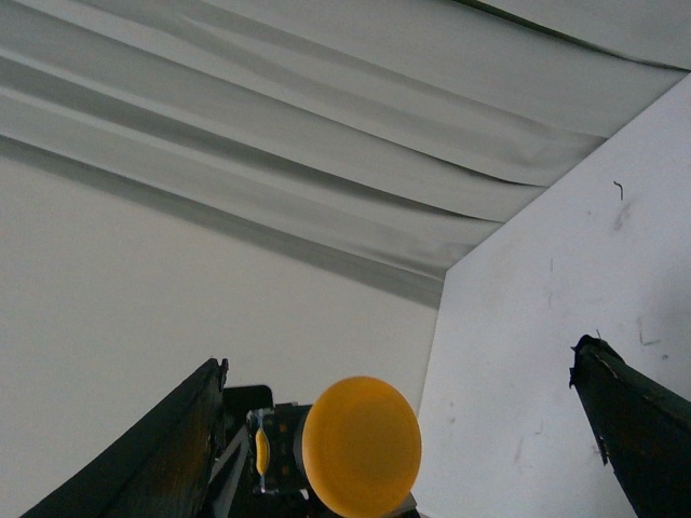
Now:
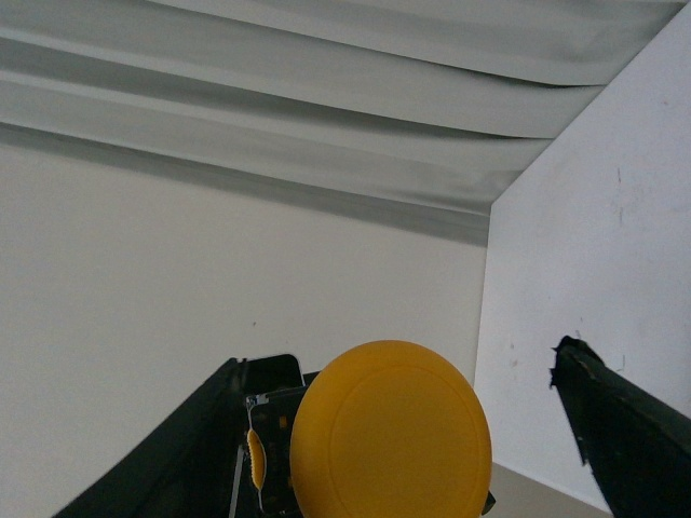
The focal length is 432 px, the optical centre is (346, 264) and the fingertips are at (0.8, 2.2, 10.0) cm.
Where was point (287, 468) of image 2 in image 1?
[286, 460]
